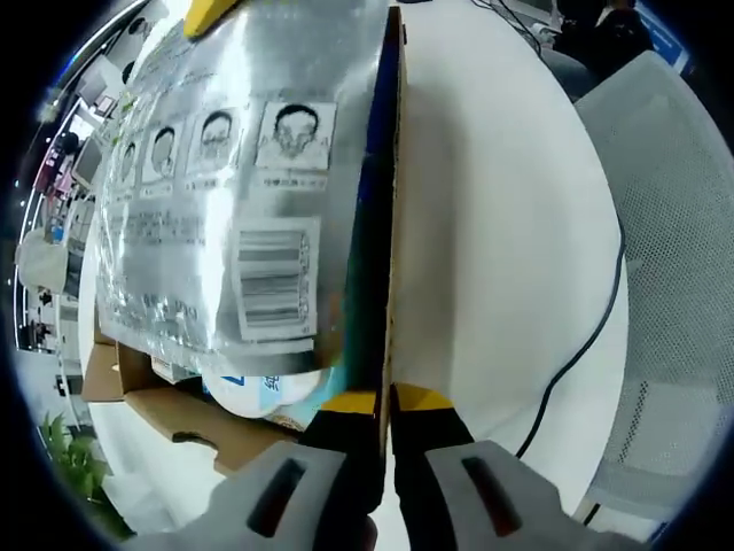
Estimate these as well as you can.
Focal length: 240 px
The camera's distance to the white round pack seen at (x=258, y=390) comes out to 3.4 inches.
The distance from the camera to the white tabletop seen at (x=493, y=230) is 5.7 inches.
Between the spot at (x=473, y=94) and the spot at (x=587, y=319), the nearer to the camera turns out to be the spot at (x=587, y=319).
